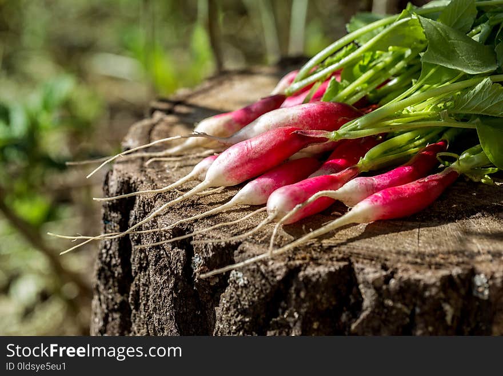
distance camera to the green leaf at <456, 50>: 16 inches
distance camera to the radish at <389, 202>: 15 inches
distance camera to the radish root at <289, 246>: 15 inches
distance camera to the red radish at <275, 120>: 17 inches
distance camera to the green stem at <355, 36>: 18 inches
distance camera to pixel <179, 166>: 18 inches
